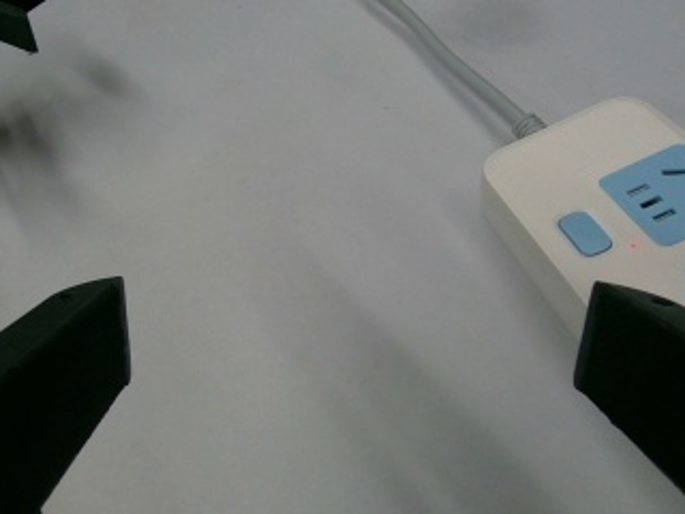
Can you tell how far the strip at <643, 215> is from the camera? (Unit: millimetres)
170 mm.
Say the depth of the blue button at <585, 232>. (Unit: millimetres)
172 mm.
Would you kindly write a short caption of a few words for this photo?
White power strip between dark gripper fingers
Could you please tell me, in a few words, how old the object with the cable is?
Can't tell from the photo
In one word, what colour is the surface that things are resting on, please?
Grey
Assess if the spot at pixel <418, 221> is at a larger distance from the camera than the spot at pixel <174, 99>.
No.
